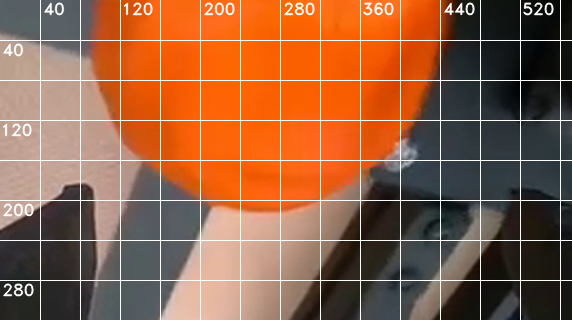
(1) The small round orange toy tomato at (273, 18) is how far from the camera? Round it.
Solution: The image puts the small round orange toy tomato at (273, 18) at a depth of 12 cm.
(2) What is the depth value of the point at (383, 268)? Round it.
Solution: The camera sees the point at (383, 268) at a depth of 21 cm.
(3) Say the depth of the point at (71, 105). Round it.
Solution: The point at (71, 105) is at a depth of 18 cm.
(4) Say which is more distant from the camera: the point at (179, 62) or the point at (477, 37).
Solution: Comparing the point at (179, 62) with the point at (477, 37), the object at greater depth is the point at (477, 37).
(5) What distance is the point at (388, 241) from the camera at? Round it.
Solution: The estimated depth of the point at (388, 241) from the camera is 21 cm.
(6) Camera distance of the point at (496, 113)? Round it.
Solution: The image puts the point at (496, 113) at a depth of 18 cm.
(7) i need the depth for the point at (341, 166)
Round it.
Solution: Relative to the camera, the point at (341, 166) sits at a depth of 13 cm.
